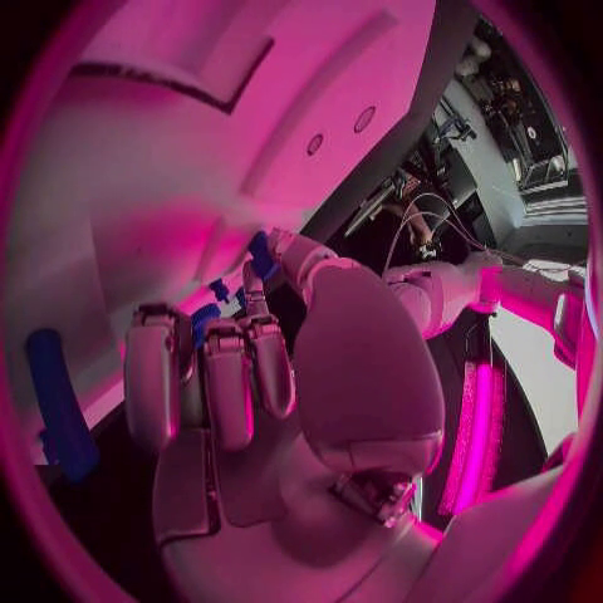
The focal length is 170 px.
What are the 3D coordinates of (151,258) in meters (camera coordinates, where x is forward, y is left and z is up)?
(0.065, 0.072, 0.017)

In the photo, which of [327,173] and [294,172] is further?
[327,173]

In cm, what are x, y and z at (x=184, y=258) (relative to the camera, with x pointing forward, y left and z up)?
(8.7, 6.7, 2.1)

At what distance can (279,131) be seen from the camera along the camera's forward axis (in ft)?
0.219

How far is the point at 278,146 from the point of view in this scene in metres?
0.071

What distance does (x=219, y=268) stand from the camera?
12.3 cm

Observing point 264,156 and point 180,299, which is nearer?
point 264,156

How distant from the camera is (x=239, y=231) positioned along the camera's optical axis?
112mm

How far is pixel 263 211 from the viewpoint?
4.53 inches

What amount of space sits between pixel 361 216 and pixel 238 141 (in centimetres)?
155.9

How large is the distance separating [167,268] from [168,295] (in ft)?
0.085

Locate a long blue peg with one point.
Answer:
(57, 402)

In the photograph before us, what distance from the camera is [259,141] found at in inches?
2.59

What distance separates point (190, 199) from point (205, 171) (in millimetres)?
12

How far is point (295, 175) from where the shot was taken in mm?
103

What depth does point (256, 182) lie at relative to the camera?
8.4 centimetres

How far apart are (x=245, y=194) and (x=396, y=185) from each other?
1435 millimetres

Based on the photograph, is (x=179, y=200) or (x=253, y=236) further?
(x=253, y=236)
